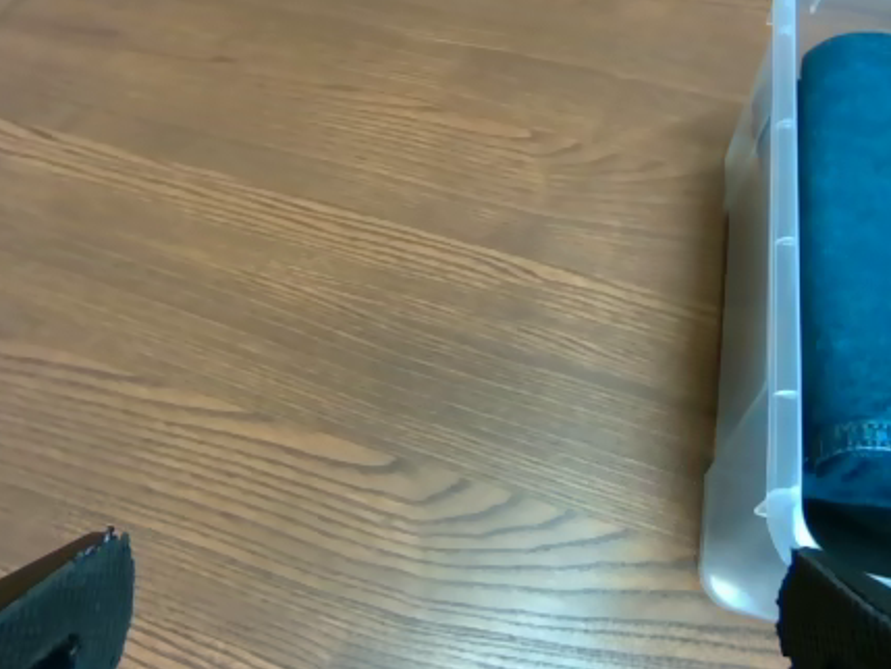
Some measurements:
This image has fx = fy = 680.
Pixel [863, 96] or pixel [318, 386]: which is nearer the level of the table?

Pixel [318, 386].

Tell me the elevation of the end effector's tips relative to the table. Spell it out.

Two hundred seventy-one millimetres.

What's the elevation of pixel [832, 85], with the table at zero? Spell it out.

One hundred twenty-two millimetres.

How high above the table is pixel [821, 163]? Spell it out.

One hundred twenty millimetres.

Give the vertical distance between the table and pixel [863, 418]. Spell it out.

One hundred twenty-five millimetres.

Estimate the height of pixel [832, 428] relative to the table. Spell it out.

One hundred eighteen millimetres.

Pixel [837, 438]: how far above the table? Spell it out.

One hundred nineteen millimetres.

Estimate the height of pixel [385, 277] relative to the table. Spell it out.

Zero millimetres.

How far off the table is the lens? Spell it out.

Three hundred seventy-one millimetres.

